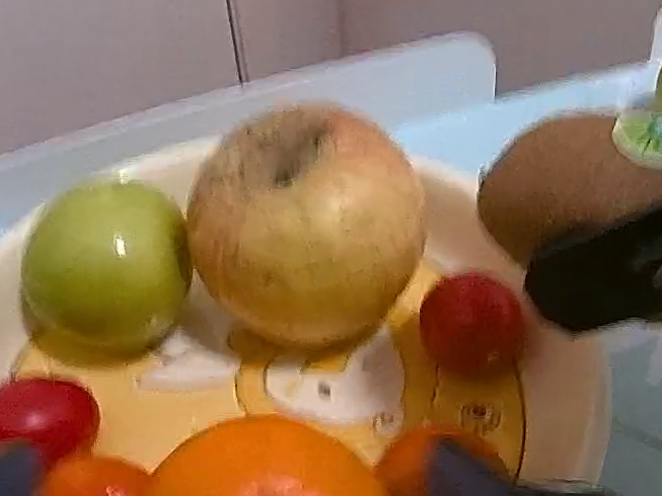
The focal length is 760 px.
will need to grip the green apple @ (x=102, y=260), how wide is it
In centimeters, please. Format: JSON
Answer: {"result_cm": 5.1}
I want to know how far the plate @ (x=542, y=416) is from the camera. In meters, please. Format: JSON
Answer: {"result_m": 0.195}
